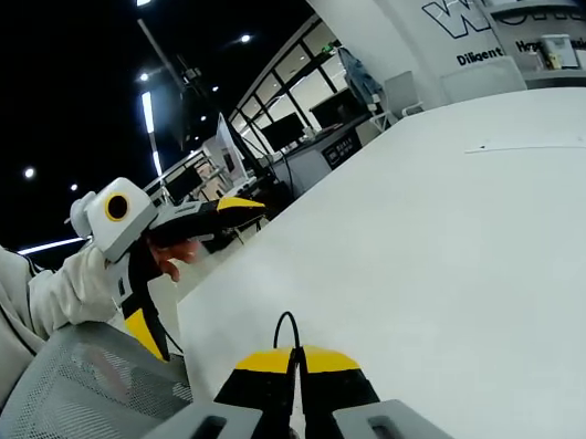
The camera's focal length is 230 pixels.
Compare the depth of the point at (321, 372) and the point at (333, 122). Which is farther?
The point at (333, 122).
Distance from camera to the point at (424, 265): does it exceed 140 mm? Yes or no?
Yes.
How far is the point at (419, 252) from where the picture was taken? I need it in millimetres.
225 mm.
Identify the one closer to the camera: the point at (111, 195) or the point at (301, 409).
The point at (301, 409).
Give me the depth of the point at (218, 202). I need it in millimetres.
229 mm.
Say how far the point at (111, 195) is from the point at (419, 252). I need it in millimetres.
322 mm.
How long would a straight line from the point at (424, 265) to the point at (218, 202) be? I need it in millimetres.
216 mm.
